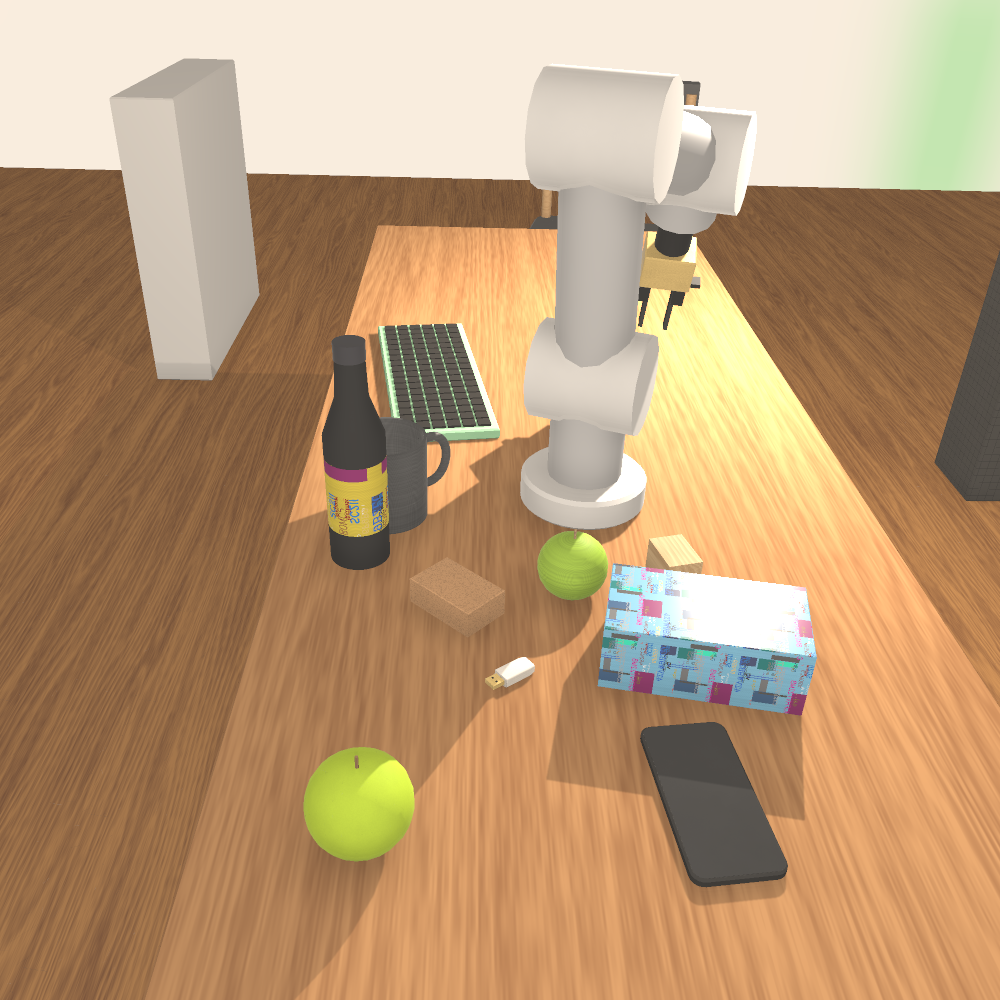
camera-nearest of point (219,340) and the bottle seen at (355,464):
bottle seen at (355,464)
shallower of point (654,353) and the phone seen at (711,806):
phone seen at (711,806)
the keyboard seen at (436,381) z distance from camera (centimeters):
130
